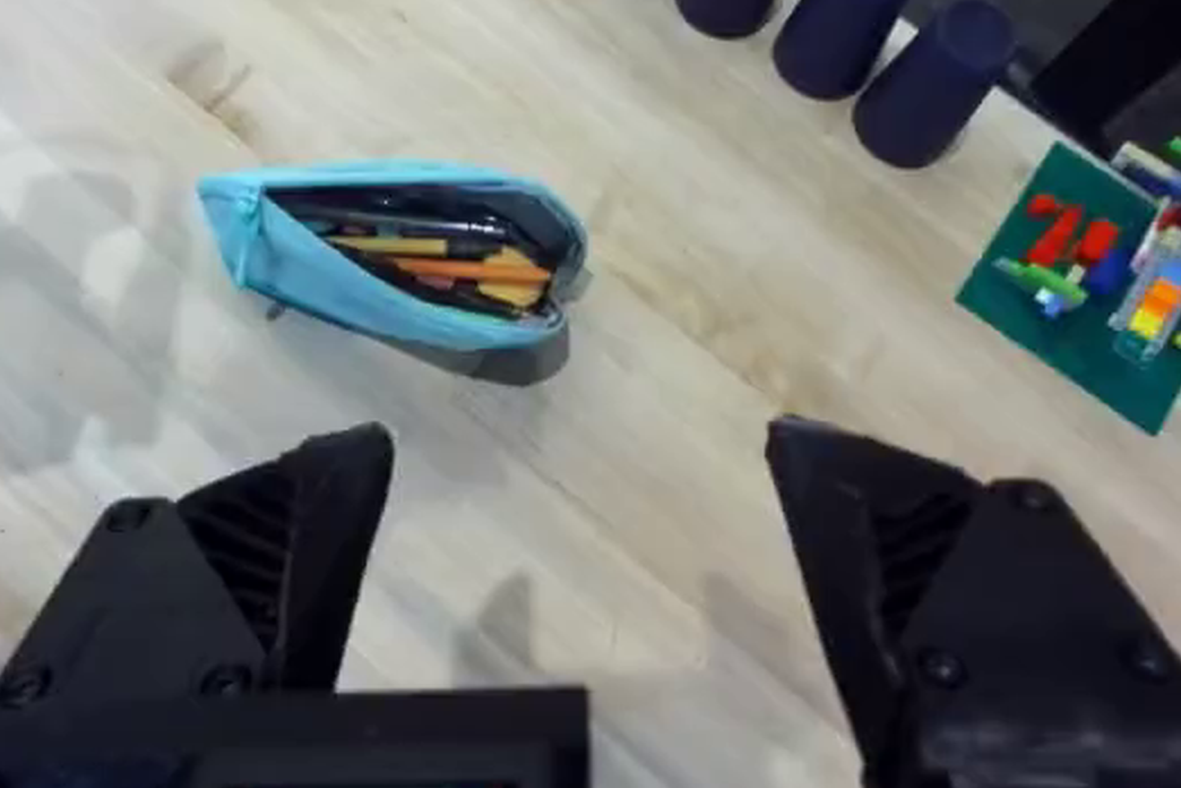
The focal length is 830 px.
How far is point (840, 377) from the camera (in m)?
0.552
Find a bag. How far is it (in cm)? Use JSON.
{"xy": [281, 211], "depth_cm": 44.9}
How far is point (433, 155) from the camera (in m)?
0.570
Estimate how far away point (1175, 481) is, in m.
0.552
